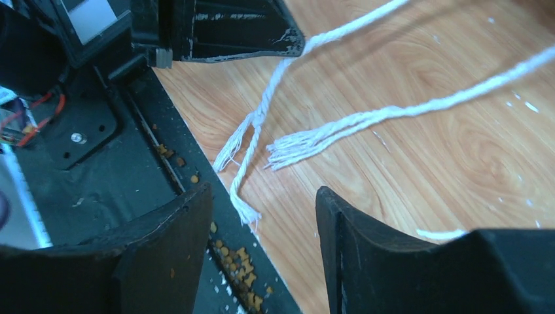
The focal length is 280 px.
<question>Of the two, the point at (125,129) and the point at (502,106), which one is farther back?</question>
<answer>the point at (125,129)</answer>
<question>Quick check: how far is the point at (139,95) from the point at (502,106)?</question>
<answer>30.6 cm</answer>
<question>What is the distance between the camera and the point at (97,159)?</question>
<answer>24.6 cm</answer>
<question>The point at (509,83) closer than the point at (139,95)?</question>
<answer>yes</answer>
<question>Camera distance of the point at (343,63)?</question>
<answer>22.2 cm</answer>
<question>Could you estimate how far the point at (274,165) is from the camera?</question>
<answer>21.8 cm</answer>
